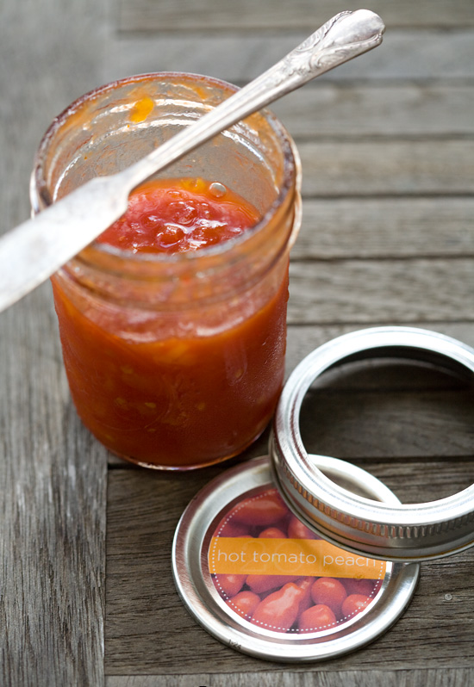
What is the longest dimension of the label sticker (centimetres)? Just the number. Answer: 4.7
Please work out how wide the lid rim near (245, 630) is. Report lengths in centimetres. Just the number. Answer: 6.4
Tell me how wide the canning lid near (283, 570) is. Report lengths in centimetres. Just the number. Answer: 6.6
